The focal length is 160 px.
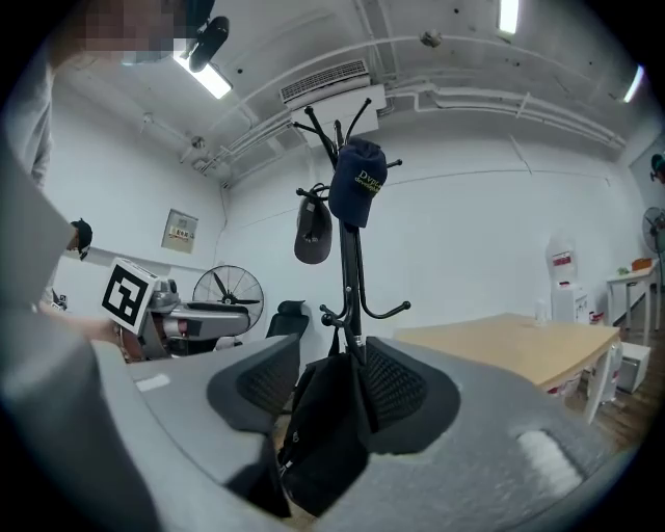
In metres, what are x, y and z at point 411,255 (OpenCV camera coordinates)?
(0.678, -0.047, 1.252)

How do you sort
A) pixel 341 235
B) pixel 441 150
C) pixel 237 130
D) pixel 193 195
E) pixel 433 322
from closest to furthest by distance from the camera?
pixel 341 235
pixel 433 322
pixel 441 150
pixel 237 130
pixel 193 195

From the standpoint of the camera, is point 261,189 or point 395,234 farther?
point 261,189

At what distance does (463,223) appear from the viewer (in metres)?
1.12

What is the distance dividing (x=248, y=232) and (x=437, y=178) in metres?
2.35

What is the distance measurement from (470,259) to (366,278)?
3.009 feet

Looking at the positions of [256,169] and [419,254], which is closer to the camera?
[419,254]

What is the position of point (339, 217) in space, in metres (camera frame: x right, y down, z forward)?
(0.016, -0.103, 0.366)

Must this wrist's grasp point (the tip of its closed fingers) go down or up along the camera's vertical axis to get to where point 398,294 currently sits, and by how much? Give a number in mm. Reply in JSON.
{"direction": "down", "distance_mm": 231}

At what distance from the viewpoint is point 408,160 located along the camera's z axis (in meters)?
1.40

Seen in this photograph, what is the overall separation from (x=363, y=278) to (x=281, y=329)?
4.133 ft

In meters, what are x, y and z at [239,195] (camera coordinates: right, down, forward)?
(-1.537, -1.071, 2.265)

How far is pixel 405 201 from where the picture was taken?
135.0 cm

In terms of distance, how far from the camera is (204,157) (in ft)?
5.39

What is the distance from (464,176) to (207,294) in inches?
112.88

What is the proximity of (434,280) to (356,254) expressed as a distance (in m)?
1.11

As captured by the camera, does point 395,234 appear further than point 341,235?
Yes

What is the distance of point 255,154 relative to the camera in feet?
6.29

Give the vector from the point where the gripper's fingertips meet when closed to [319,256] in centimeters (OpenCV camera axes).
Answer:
(-3.7, -6.8, 42.4)

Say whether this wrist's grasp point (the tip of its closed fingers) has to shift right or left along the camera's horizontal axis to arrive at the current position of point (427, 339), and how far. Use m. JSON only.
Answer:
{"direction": "right", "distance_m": 0.642}

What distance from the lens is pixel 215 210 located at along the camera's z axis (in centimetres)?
215.2

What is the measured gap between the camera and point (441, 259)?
1157 mm

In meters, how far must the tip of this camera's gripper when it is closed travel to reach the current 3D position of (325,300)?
1.35

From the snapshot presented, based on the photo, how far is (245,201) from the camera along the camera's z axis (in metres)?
2.17

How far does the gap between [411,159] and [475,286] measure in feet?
4.51

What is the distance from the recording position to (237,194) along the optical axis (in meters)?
2.29

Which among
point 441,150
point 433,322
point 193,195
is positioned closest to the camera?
point 433,322
